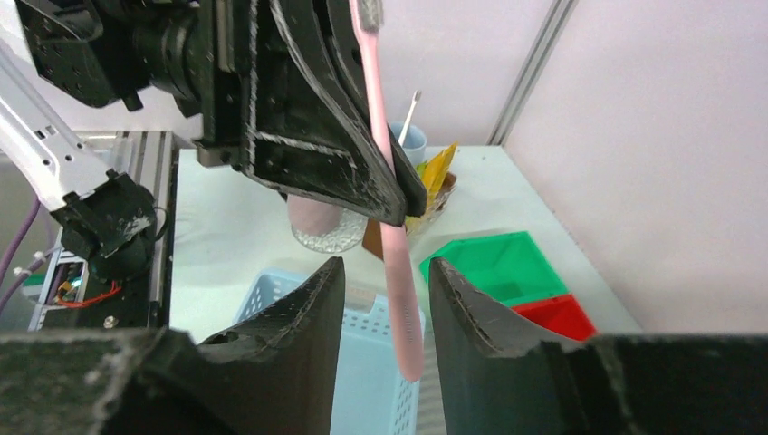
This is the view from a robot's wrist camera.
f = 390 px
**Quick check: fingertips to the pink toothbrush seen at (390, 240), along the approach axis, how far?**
Estimated 0.02 metres.

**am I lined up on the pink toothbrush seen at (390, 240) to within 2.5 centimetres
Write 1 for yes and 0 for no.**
1

